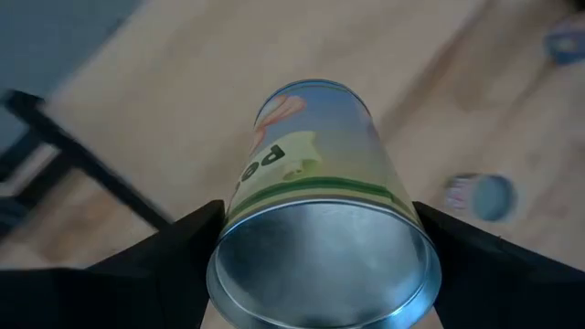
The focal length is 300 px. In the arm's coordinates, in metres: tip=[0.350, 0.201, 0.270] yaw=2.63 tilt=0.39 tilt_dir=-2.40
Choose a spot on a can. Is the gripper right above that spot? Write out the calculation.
Can: at (320, 229)
Spot straight below the gripper: (321, 219)
Error right in the picture ≈ -0.004 m
Error up in the picture ≈ 0.000 m
Picture right, in the arm's axes = (cos(yaw), sin(yaw)) = (cos(2.63), sin(2.63)) = (-0.872, 0.490)
Picture up, in the arm's axes = (-sin(yaw), cos(yaw)) = (-0.490, -0.872)
Move = error right · picture right + error up · picture up = -0.004 · (-0.872, 0.490) + 0.000 · (-0.490, -0.872) = (0.003, -0.002) m
Goal = tip + move = (0.350, 0.201) + (0.003, -0.002) = (0.353, 0.199) m
Length of the move = √(0.003² + (-0.002)²) = 0.004 m
Lined up (within 0.02 m)? 0.004 < 0.02, so yes
